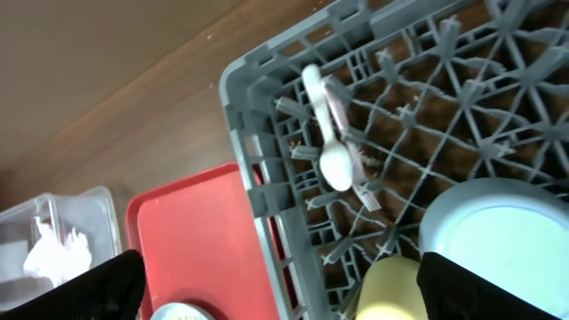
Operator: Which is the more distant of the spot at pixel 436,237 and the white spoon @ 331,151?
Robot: white spoon @ 331,151
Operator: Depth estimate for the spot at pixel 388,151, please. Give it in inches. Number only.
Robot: 12.5
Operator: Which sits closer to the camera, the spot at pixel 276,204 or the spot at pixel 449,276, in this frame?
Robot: spot at pixel 449,276
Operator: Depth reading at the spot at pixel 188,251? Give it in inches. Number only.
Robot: 18.2
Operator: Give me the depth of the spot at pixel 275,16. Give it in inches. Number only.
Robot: 15.9
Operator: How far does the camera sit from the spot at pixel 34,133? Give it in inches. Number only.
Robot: 25.4
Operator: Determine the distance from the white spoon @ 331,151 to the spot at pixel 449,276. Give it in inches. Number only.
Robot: 8.9
